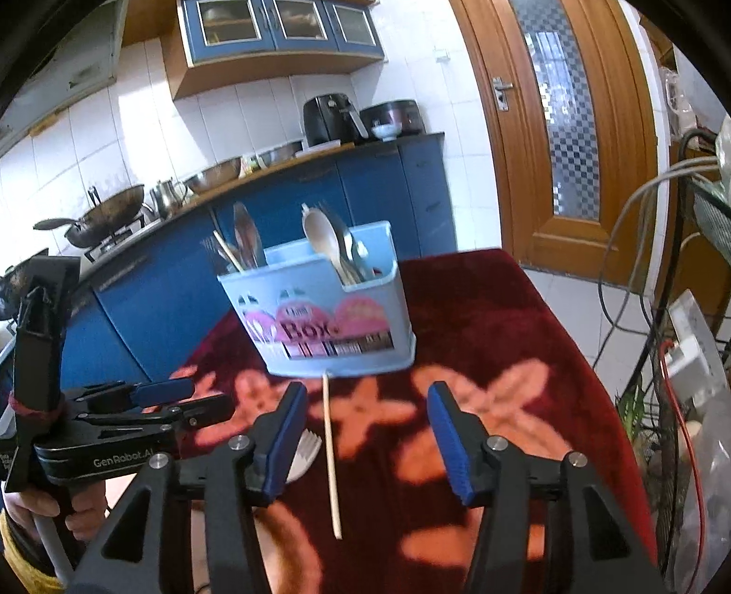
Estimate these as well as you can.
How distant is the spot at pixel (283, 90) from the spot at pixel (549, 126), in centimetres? ~133.6 cm
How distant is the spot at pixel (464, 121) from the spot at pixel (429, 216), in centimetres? ~57.4 cm
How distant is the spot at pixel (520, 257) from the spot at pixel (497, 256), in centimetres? ~118.0 cm
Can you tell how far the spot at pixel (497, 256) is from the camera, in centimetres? ~47.4 cm
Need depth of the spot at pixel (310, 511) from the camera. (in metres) ~0.173 m
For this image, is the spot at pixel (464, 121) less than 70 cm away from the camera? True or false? false
